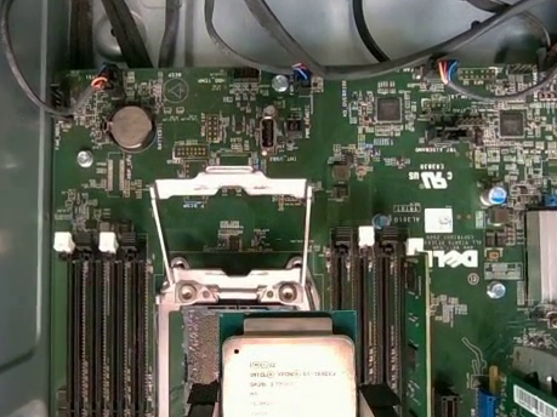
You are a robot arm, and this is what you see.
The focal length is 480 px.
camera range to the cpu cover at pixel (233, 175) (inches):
9
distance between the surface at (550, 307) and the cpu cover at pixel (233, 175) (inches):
6
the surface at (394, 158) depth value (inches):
9
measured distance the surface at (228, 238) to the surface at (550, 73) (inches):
7
